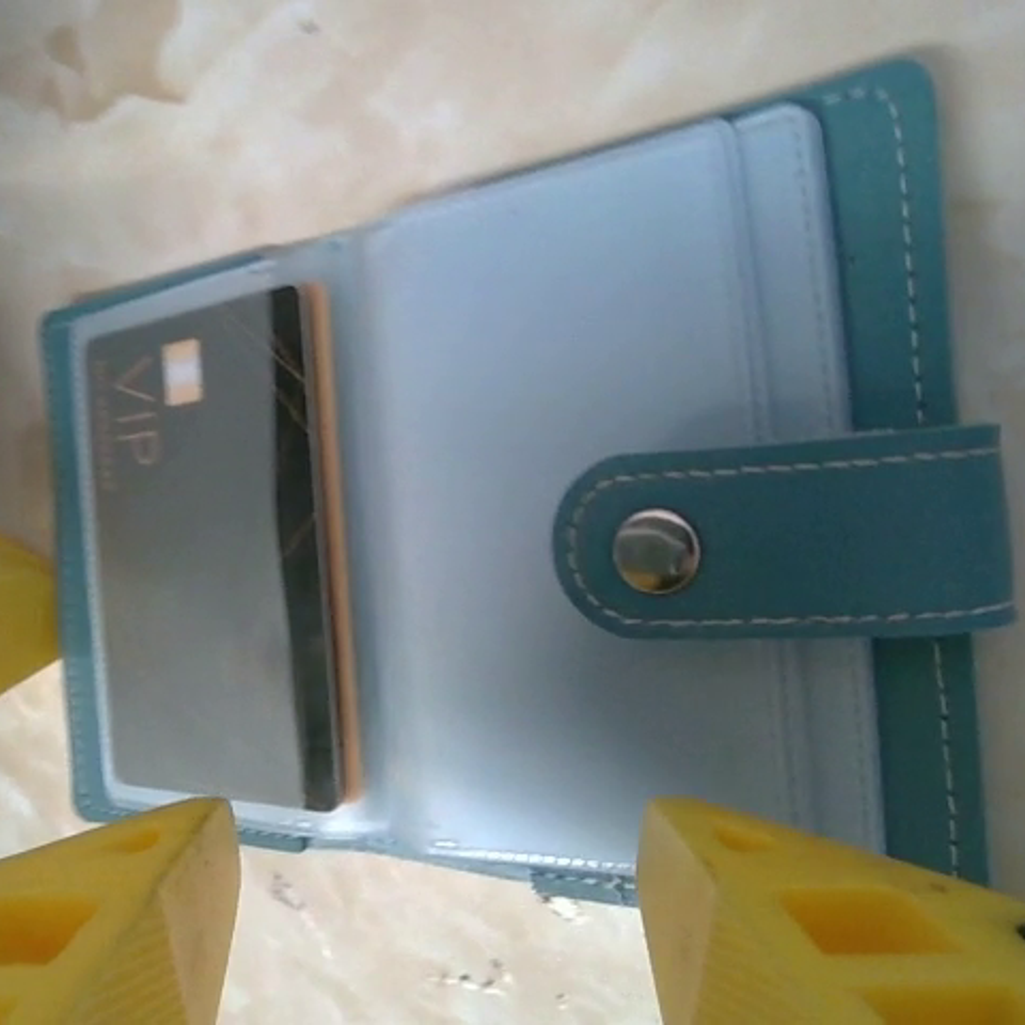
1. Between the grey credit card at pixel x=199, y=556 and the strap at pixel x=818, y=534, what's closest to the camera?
The strap, by the look of it.
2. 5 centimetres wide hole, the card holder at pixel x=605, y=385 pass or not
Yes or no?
no
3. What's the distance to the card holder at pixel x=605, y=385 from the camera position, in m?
I'd say 0.110 metres.
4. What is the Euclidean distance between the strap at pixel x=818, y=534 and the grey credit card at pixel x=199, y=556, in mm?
approx 99 millimetres
